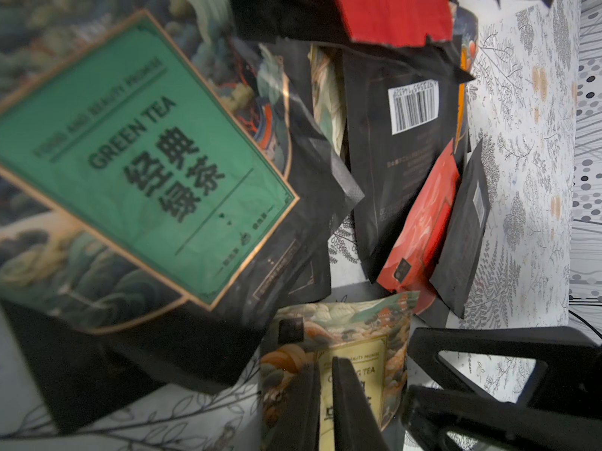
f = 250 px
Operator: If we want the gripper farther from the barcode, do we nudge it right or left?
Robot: left
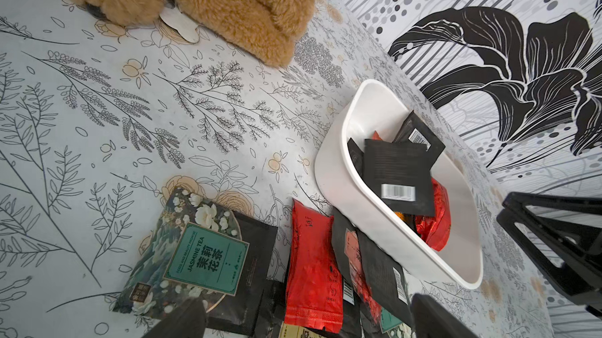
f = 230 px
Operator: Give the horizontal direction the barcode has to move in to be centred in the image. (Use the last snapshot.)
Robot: left
